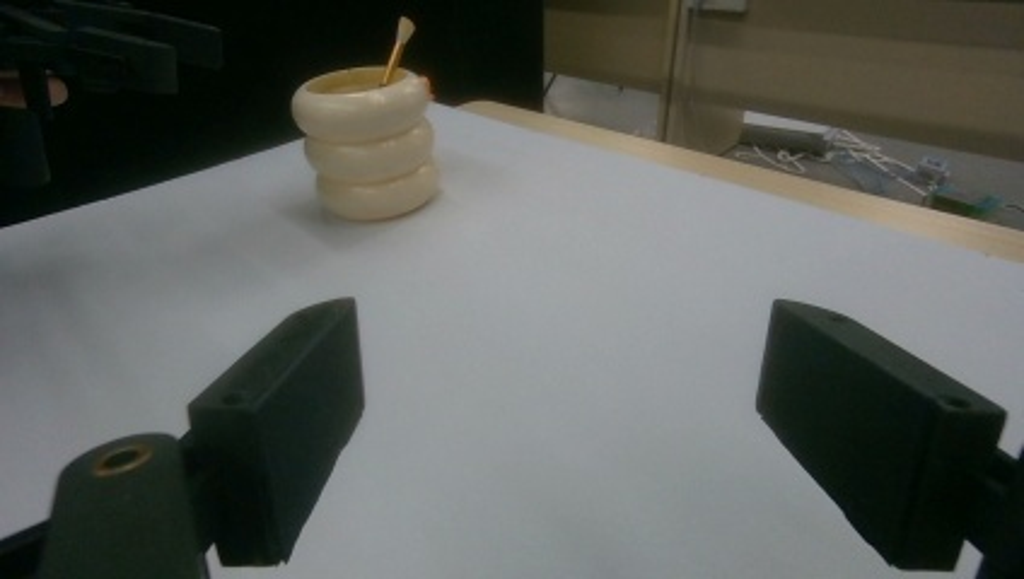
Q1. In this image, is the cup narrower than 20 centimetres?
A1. Yes.

